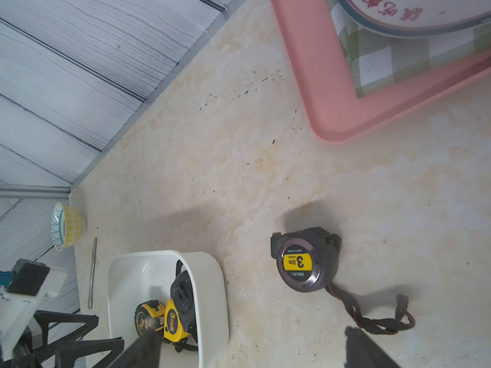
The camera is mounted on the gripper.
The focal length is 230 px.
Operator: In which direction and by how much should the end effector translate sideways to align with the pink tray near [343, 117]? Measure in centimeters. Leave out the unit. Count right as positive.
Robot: +8.9
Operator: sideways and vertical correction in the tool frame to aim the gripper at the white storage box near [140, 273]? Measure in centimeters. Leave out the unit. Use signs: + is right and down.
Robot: -22.1, +21.9
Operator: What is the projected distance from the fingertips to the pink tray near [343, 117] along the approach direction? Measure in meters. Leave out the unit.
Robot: 0.183
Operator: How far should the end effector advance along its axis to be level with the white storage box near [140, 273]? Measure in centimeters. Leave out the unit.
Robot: 27.1
